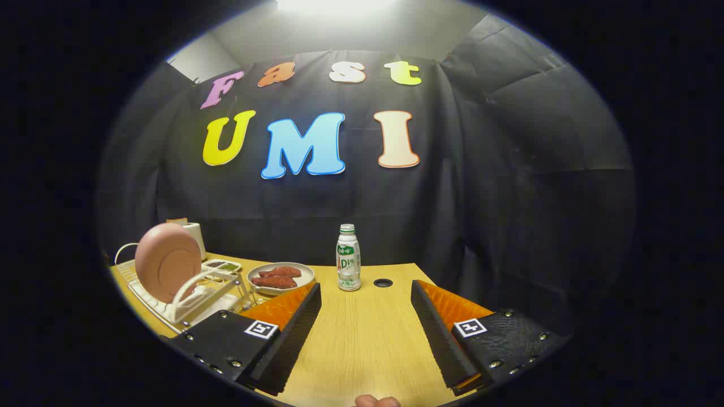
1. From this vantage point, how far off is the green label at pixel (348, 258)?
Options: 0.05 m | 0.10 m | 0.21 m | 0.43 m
0.43 m
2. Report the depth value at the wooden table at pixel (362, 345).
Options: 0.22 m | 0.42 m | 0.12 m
0.22 m
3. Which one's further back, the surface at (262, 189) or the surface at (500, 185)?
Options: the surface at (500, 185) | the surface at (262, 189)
the surface at (262, 189)
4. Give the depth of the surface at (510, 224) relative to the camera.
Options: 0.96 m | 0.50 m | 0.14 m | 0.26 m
0.50 m
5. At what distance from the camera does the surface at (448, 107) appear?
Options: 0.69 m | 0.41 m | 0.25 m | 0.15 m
0.69 m
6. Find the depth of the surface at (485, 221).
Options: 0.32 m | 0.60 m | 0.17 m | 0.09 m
0.60 m
